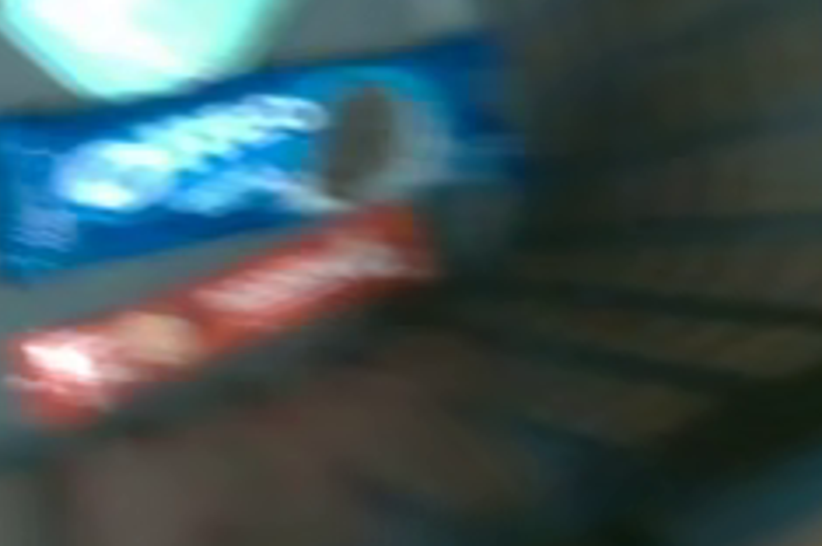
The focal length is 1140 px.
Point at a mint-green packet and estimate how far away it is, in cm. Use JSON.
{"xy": [141, 12], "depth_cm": 41.2}
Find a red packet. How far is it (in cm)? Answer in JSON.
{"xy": [78, 365], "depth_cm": 40.8}
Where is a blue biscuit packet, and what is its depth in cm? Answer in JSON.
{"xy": [281, 145], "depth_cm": 41.6}
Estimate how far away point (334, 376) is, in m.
0.421
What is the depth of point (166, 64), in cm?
41.4
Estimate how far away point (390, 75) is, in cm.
43.4
